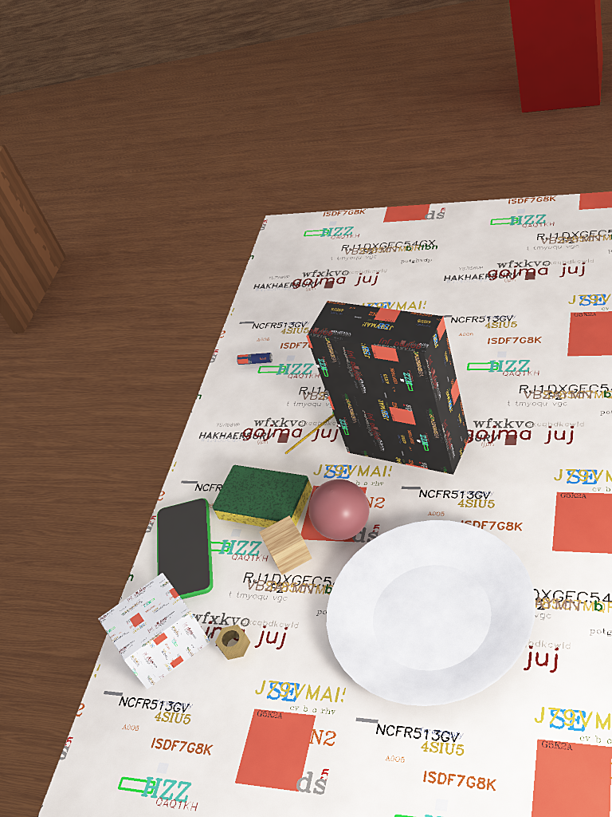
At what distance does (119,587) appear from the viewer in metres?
2.097

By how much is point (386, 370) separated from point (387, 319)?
57 mm

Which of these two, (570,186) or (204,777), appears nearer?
(204,777)

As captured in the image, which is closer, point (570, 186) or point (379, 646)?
point (379, 646)

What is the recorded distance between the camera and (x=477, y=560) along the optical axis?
1.126 metres

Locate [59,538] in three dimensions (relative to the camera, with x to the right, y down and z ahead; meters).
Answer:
(-0.547, 0.289, 2.229)

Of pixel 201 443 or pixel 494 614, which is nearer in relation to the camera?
pixel 494 614

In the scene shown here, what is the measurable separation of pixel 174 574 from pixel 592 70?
6.806ft

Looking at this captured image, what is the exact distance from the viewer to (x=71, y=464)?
237.6 centimetres

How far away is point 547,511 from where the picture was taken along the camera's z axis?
115.7 centimetres

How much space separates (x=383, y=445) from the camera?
124.3cm

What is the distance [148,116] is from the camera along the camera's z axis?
11.145 feet

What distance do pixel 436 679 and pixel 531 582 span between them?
5.71 inches

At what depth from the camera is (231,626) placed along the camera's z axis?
1.143 meters

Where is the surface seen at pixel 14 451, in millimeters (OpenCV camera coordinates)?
(-712, 104, 2458)

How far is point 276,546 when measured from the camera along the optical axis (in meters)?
1.171

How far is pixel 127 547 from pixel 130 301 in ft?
2.718
